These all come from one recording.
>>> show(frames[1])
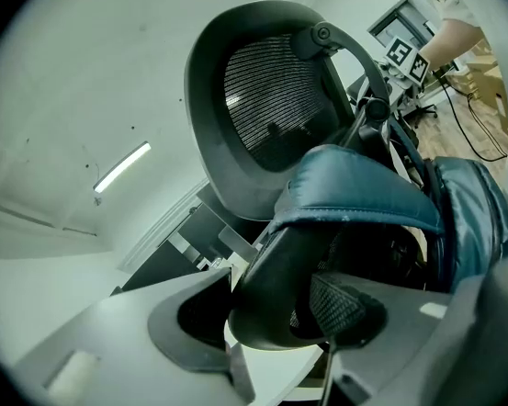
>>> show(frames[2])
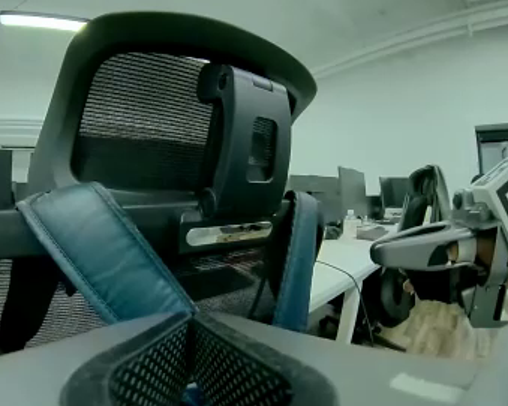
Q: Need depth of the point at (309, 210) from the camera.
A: 29.7 cm
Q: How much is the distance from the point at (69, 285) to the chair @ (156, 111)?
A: 19.4 cm
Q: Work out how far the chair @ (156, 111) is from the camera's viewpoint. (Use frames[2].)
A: 17.8 cm
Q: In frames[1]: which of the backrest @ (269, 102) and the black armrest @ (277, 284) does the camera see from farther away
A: The backrest
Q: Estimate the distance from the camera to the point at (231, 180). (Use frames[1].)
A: 11.9 cm
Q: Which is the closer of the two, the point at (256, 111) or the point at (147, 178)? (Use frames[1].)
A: The point at (256, 111)
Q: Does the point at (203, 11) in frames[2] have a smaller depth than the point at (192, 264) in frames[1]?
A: Nope
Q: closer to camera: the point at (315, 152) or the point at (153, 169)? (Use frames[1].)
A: The point at (315, 152)
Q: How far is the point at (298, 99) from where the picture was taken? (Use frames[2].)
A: 25.2 cm
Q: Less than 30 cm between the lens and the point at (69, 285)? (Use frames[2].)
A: Yep
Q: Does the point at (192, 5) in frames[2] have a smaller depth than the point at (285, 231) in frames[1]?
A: Nope
